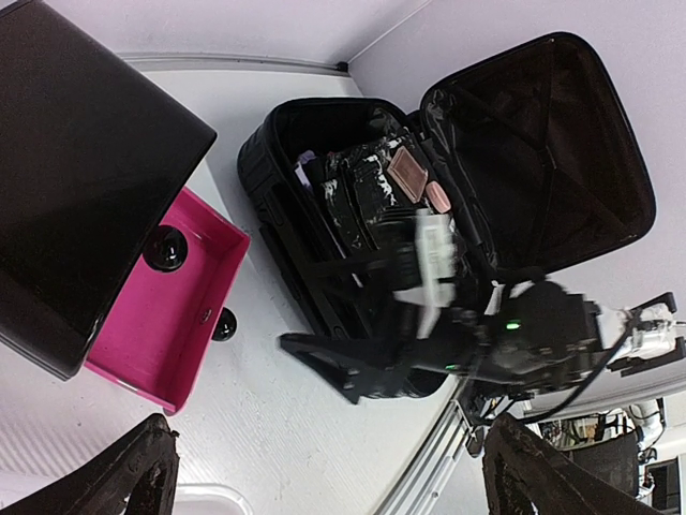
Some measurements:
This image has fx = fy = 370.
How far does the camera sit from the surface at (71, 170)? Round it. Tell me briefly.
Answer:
Looking through the camera, the surface at (71, 170) is about 0.16 m away.
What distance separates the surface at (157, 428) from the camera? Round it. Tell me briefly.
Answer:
In this image, the depth of the surface at (157, 428) is roughly 0.08 m.
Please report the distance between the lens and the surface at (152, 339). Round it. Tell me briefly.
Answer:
The surface at (152, 339) sits 0.27 m from the camera.
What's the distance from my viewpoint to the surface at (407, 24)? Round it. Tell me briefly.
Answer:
The camera is separated from the surface at (407, 24) by 0.71 m.
